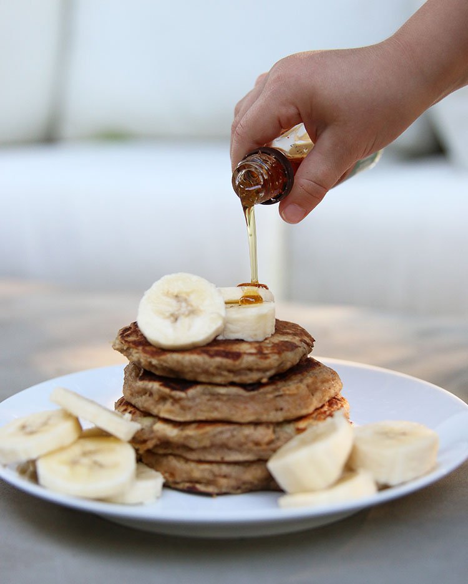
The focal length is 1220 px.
**Question:** Which is bigger, the banana slice at pixel (88, 468) or the pancake at pixel (220, 434)? Format: JSON
**Answer:** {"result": "pancake"}

**Question:** how long the stack of pancakes in real life
[centimetres] Round it. Format: JSON
**Answer:** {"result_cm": 8}

**Question:** Longest visible extent of the top pancake at pixel (221, 355), in centimetres? Round it. Format: JSON
**Answer:** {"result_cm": 7}

